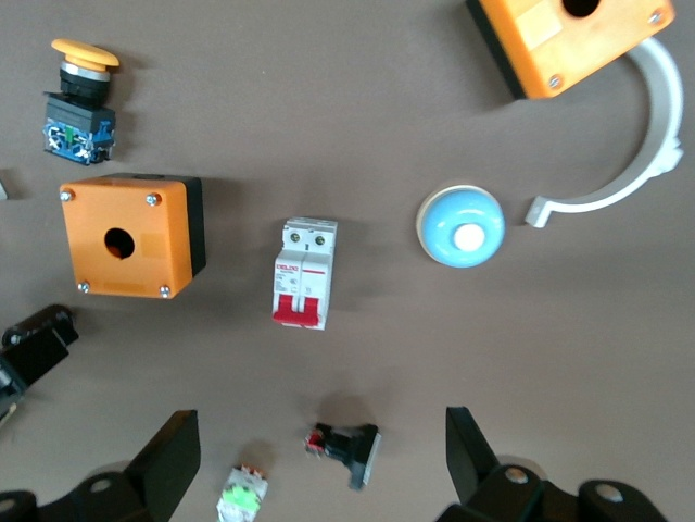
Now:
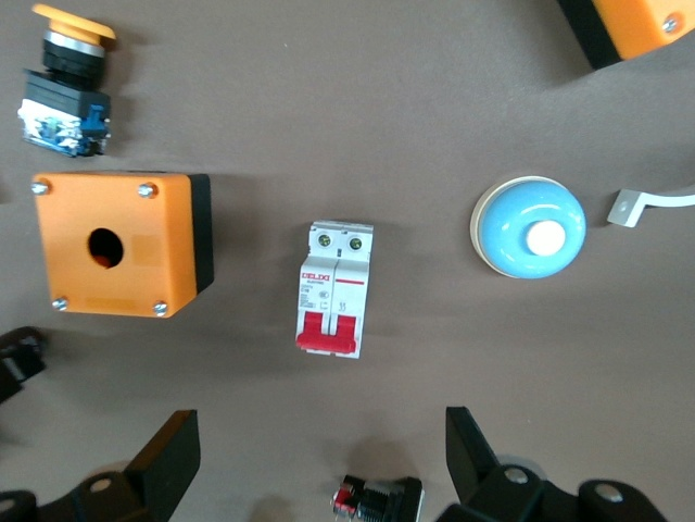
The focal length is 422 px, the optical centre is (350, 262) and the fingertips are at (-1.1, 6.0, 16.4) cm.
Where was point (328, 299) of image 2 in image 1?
[297, 285]
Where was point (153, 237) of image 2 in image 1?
[158, 235]
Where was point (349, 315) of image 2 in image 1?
[313, 297]
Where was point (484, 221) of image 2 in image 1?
[426, 220]
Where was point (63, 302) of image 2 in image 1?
[86, 286]
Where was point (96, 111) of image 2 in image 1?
[104, 126]
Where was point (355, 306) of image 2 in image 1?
[318, 290]
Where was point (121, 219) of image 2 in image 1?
[131, 221]
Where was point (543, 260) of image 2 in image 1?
[467, 254]
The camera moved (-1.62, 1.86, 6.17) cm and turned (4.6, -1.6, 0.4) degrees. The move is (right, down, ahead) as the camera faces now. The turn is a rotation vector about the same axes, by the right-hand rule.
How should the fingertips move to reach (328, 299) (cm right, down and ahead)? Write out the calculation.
Match in image 1: (297, 285)
Lens distortion: small
Corrected for the turn = (297, 285) rotated by (-4.6, 1.6, -0.4) degrees = (309, 319)
Parallax in y = 319 - 299 = 20 px
Pixels from centre = 319 - 262 = 57 px
Depth = (focal length * move down - pixels from centre * move ahead) / parallax = (422 * 1.86 - 57 * 6.17) / 20 = (784.92 - 351.69) / 20 = 433.23 / 20 = 21.7 cm
Right of the camera = (x - centre x) * depth / focal length = (328 - 350) * 21.7 / 422 = -1.1 cm
Down from the camera = (y - centre y) * depth / focal length = (299 - 262) * 21.7 / 422 = 1.9 cm
Offset = (right, down, depth) - fingertips = (-1.1, 1.9, 21.7) - (-1.1, 6.0, 16.4) = (0.0, -4.1, 5.3) cm
Between the fingers? no
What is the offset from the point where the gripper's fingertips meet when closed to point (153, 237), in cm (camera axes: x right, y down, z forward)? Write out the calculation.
Match in image 1: (158, 235)
Lens distortion: small
Corrected for the turn = (158, 235) rotated by (-4.6, 1.6, -0.4) degrees = (172, 270)
Parallax in y = 270 - 237 = 33 px
Pixels from centre = 270 - 262 = 8 px
Depth = (focal length * move down - pixels from centre * move ahead) / parallax = (422 * 1.86 - 8 * 6.17) / 33 = (784.92 - 49.36) / 33 = 735.56 / 33 = 22.3 cm
Right of the camera = (x - centre x) * depth / focal length = (153 - 350) * 22.3 / 422 = -10.4 cm
Down from the camera = (y - centre y) * depth / focal length = (237 - 262) * 22.3 / 422 = -1.3 cm
Offset = (right, down, depth) - fingertips = (-10.4, -1.3, 22.3) - (-1.1, 6.0, 16.4) = (-9.3, -7.3, 5.9) cm
Between the fingers? no
